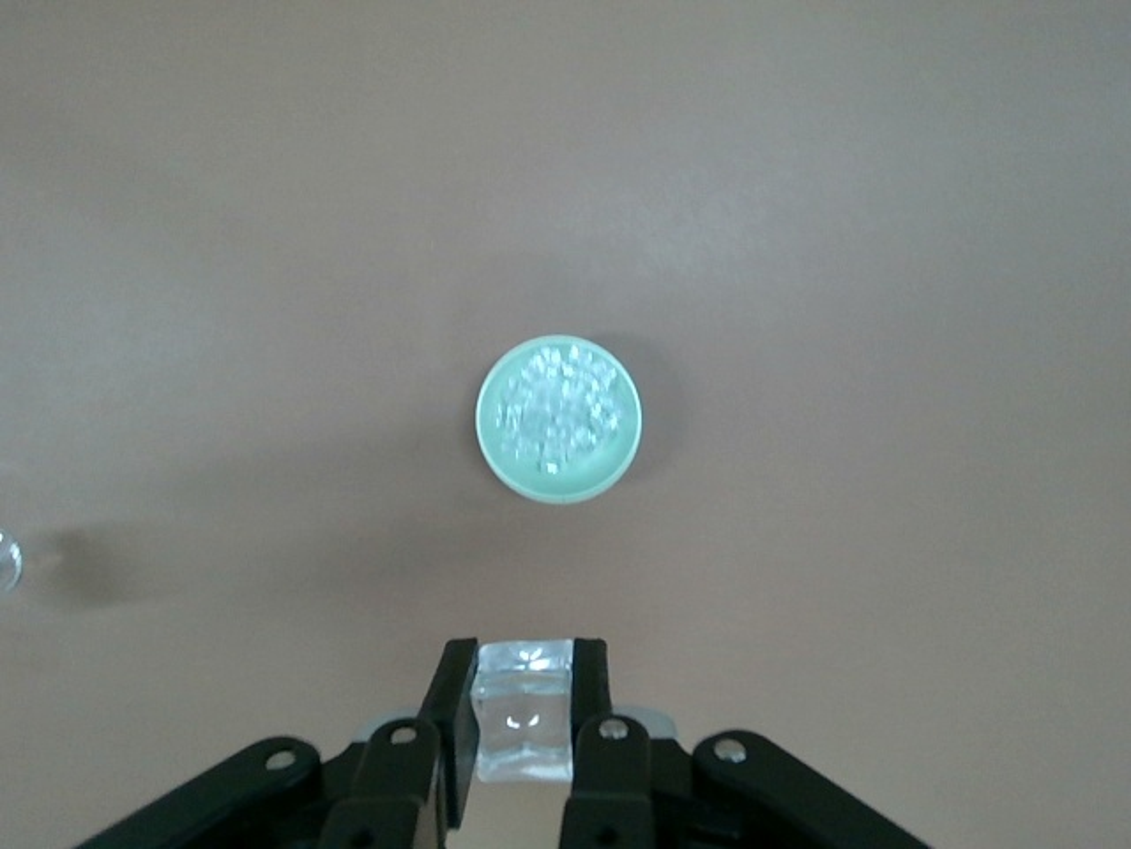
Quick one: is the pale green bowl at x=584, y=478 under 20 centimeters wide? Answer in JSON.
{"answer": true}
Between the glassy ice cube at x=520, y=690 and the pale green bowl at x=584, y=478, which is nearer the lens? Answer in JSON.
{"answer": "glassy ice cube"}
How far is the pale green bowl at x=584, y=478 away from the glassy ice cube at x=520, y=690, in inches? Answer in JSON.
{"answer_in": 17.4}
